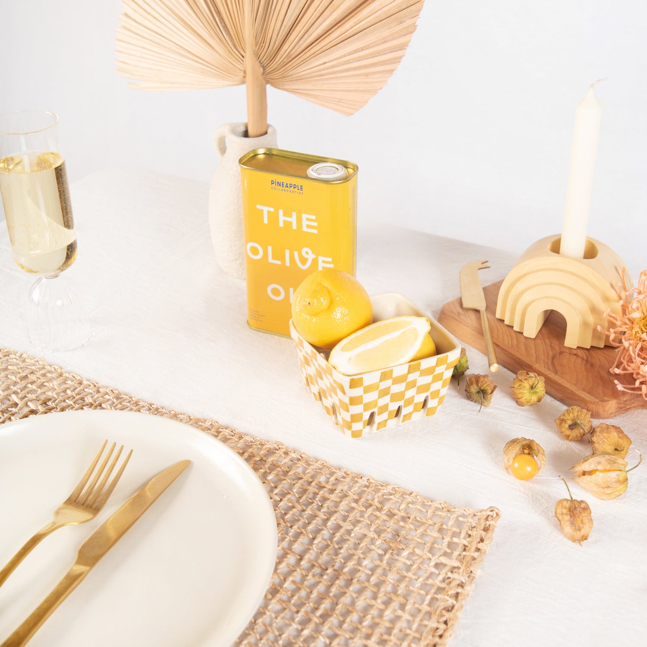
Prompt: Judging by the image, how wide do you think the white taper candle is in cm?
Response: 2.2

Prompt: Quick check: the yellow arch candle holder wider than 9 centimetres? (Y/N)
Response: Y.

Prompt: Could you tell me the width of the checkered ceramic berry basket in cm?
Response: 13.2

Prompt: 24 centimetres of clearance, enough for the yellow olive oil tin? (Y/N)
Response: Y.

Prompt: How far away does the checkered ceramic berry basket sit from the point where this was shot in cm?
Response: 97.4

